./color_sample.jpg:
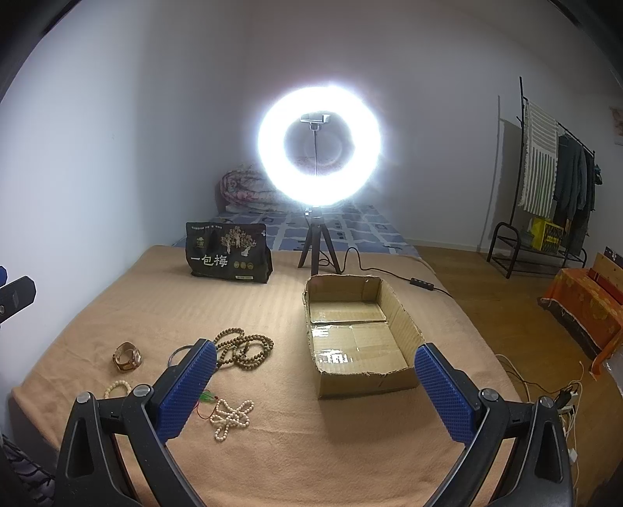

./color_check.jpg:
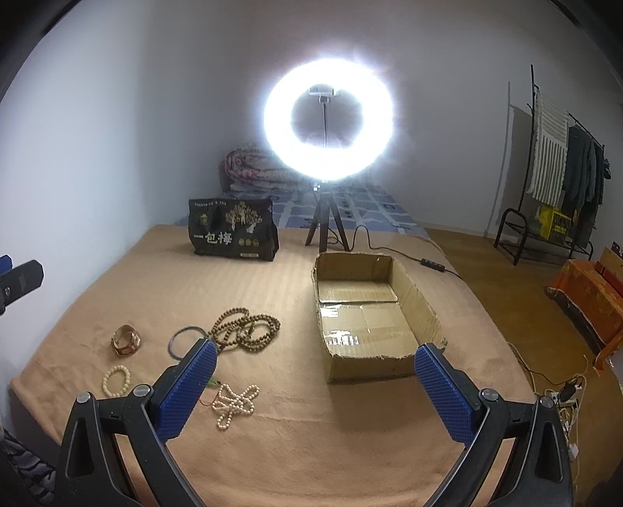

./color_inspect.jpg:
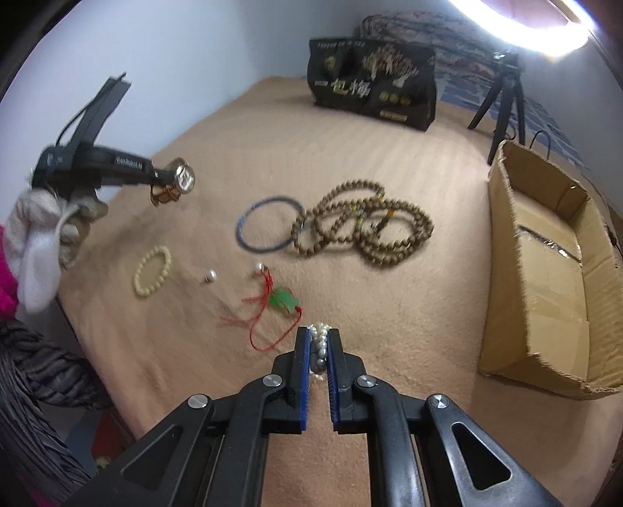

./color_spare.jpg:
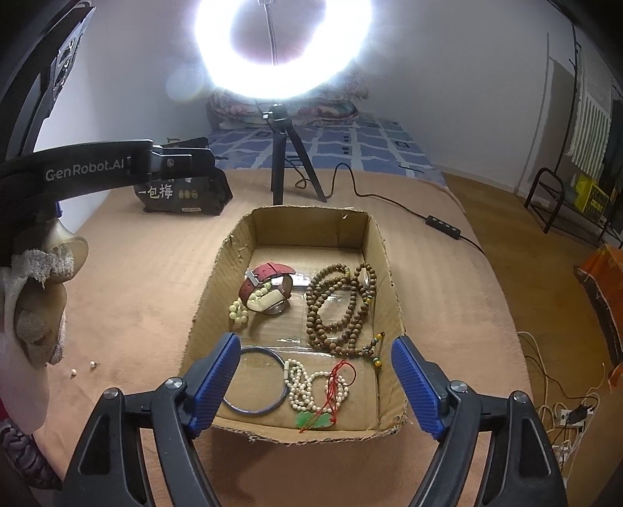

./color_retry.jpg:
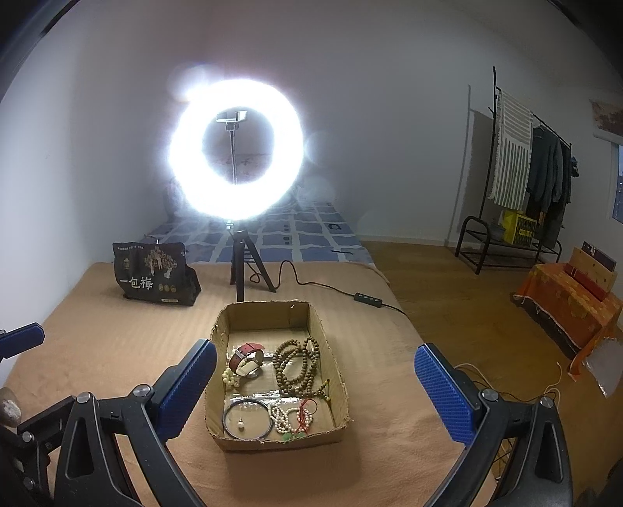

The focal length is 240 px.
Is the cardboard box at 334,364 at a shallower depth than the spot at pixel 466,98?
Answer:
yes
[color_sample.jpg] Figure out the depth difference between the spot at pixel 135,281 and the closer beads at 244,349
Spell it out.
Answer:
sixteen centimetres
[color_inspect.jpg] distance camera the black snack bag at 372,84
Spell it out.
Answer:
thirty centimetres
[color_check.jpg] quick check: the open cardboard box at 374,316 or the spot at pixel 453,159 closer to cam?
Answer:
the open cardboard box at 374,316
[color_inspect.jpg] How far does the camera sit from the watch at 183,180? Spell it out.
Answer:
twenty-one centimetres
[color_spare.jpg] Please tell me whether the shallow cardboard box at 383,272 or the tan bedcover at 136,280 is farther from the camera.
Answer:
the tan bedcover
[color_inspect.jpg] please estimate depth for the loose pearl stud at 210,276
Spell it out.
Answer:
twenty-one centimetres
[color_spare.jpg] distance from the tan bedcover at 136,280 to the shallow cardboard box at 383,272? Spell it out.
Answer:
thirty-five centimetres
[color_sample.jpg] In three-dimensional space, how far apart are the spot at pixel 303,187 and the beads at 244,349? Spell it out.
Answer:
thirty-seven centimetres
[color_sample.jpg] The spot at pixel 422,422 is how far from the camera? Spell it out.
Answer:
twenty-six centimetres
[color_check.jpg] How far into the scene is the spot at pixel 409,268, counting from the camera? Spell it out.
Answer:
fifty-seven centimetres
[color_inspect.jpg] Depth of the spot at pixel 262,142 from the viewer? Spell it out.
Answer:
thirty-two centimetres
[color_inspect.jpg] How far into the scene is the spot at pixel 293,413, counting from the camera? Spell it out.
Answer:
seven centimetres
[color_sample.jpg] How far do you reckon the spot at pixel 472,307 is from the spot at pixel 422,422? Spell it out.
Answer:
one hundred eleven centimetres
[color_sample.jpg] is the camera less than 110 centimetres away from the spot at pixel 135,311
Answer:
yes
